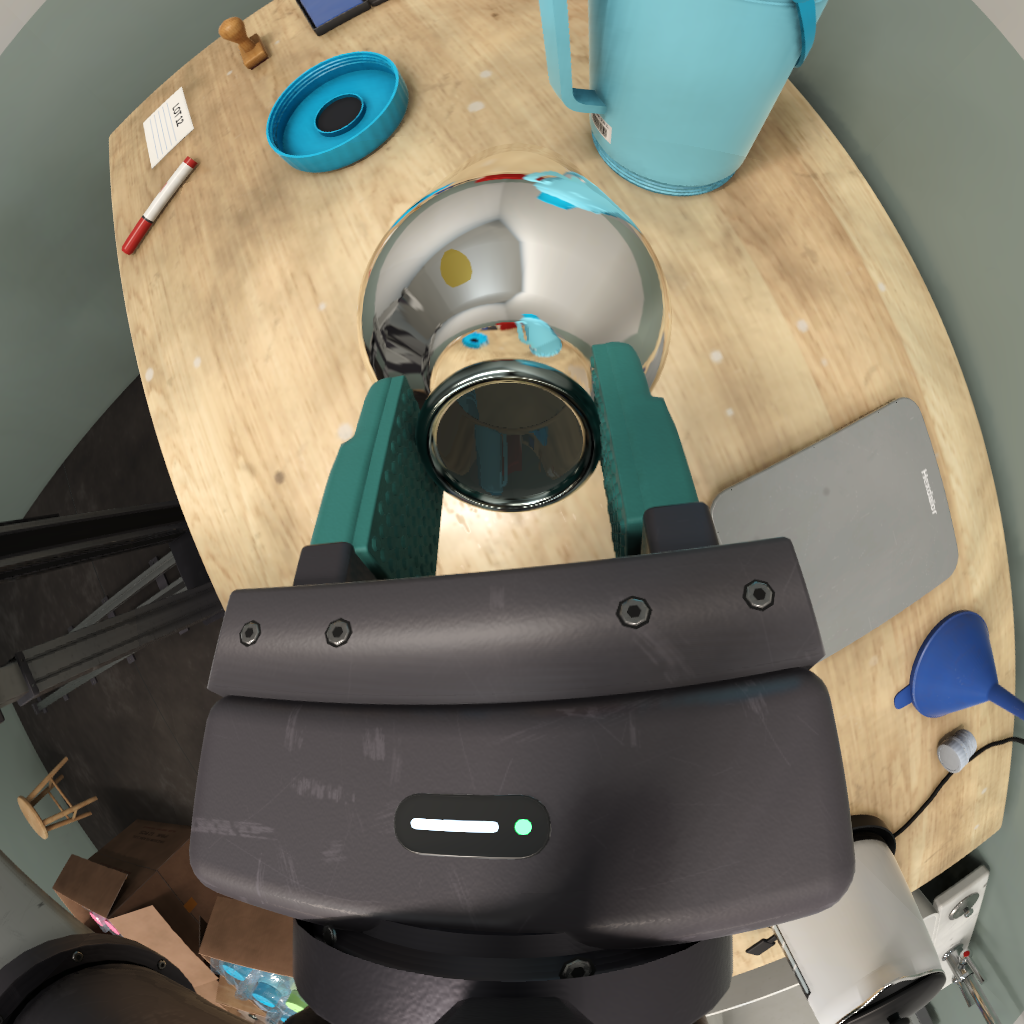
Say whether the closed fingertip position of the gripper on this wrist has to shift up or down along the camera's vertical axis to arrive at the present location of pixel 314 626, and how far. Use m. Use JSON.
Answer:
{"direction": "down", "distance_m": 0.044}

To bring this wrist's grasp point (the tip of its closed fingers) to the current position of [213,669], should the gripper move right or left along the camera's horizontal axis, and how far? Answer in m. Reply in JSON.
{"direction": "left", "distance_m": 0.050}

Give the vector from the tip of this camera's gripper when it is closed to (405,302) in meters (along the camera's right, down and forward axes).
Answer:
(-0.031, -0.035, 0.004)

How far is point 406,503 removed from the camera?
110 millimetres

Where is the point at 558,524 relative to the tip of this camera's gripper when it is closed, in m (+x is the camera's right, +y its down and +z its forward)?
(0.036, 0.036, 0.239)

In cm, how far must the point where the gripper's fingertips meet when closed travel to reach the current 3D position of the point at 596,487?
24.1

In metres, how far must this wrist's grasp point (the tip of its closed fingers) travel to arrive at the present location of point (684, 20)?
0.23

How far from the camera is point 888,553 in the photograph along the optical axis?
315mm

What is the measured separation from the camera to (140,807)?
170.4 cm

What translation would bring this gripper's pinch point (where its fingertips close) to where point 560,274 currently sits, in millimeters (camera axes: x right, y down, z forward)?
(14, -39, -5)

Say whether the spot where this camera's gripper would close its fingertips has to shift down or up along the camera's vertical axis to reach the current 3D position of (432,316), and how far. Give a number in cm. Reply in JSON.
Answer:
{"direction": "up", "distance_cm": 3.0}

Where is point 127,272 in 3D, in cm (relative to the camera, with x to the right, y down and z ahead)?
(-46.0, -28.6, 40.2)

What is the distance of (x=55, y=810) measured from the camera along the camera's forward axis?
179.5cm

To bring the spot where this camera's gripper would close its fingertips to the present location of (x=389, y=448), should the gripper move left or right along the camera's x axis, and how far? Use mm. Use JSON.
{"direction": "left", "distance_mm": 26}

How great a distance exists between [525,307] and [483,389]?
11.9 cm

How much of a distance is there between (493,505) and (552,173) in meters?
0.11

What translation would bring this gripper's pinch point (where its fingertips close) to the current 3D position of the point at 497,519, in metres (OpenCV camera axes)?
(-0.011, 0.032, 0.245)

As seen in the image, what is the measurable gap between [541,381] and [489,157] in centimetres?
15.8

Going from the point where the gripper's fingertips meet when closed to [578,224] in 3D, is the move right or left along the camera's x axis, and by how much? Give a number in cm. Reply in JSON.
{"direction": "right", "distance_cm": 2.0}

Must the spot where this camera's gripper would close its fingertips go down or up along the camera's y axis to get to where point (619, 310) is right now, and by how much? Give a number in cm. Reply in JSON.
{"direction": "up", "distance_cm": 3.3}
